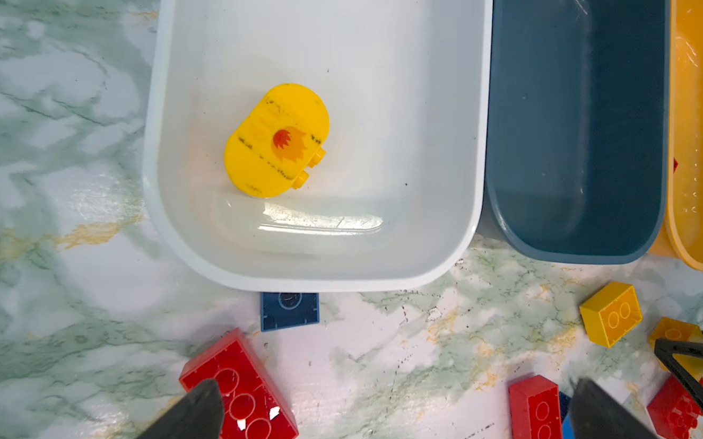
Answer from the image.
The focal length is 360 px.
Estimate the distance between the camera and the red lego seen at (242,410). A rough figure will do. Roughly 21 cm.
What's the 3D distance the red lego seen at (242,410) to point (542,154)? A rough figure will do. Roughly 28 cm in a straight line.
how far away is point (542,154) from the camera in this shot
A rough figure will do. Roughly 28 cm.
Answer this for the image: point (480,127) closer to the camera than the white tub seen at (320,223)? yes
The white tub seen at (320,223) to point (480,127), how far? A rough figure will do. Roughly 11 cm in a straight line.
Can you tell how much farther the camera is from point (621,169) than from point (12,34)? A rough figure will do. About 7 cm further away.
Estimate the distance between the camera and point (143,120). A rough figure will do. Looks like 21 cm.
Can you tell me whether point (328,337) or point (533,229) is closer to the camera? Point (328,337), by the look of it.
